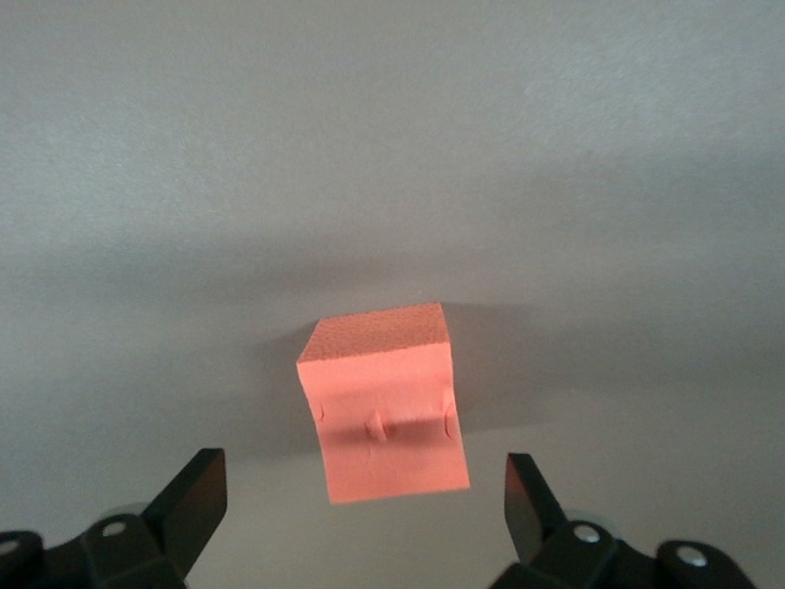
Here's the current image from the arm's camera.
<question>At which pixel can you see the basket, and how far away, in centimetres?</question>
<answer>I don't see any basket in this image.</answer>
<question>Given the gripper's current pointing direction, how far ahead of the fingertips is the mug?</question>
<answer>I don't see the mug anywhere in the frame.</answer>
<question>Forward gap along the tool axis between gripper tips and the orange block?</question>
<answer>1.2 centimeters</answer>
